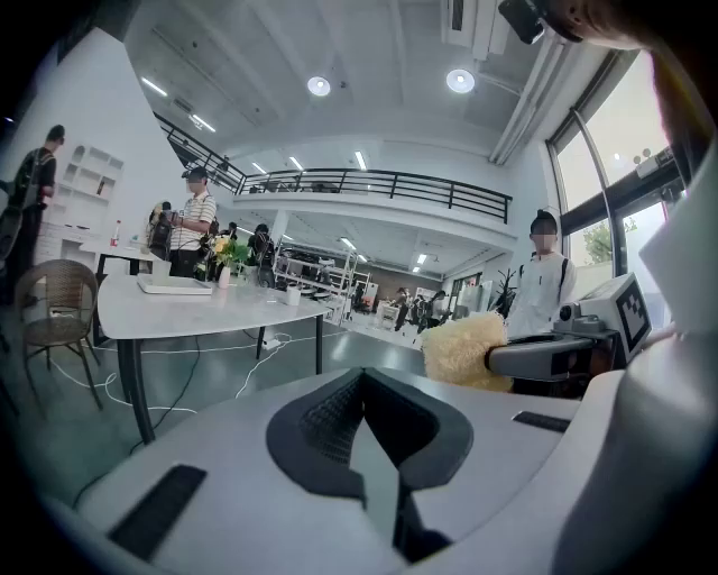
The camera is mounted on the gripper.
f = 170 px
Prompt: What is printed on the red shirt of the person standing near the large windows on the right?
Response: The shirt of the person near the windows is white, not red.

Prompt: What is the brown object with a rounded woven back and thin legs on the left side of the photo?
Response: It is a woven chair.

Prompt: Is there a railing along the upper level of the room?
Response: Yes, a dark railing runs along the upper level.

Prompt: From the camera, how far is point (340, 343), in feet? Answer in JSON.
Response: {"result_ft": 8.7}

